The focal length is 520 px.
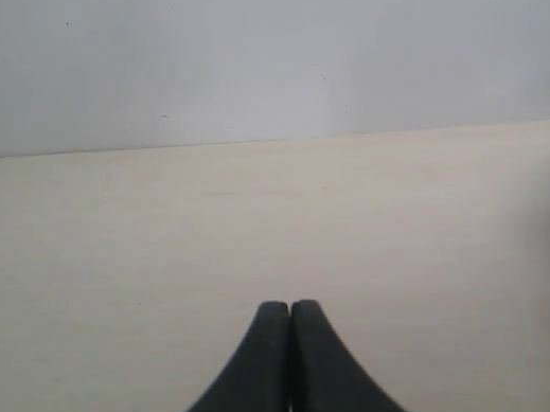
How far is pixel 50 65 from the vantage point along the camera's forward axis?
0.639 metres

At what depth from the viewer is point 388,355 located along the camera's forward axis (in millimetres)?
378

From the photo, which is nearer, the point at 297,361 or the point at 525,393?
the point at 297,361

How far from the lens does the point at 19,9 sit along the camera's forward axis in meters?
0.602

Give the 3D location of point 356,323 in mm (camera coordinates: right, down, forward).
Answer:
(63, 91, 407)

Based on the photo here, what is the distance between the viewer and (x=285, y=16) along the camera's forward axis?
0.626 metres

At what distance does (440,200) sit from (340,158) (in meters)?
0.146

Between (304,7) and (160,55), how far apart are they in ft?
0.605

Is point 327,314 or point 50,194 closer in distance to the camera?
point 327,314

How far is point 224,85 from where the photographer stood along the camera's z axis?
66.8cm

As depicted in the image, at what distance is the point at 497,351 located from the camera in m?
0.377

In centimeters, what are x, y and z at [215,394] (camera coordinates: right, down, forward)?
(-0.9, 2.8, 8.0)

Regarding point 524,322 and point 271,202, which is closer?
point 524,322

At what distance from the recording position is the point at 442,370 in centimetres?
36.6

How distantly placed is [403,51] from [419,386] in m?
0.443

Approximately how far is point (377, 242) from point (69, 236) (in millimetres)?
305

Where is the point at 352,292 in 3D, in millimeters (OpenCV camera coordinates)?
(65, 73, 437)

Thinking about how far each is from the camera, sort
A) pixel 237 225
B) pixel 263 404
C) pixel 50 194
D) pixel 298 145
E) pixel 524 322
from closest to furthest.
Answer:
1. pixel 263 404
2. pixel 524 322
3. pixel 237 225
4. pixel 50 194
5. pixel 298 145

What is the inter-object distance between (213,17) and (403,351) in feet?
1.445

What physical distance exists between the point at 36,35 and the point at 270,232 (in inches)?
14.61

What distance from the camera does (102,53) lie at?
0.636 metres

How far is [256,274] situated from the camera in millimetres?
462

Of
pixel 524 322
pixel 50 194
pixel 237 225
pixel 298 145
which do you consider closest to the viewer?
pixel 524 322
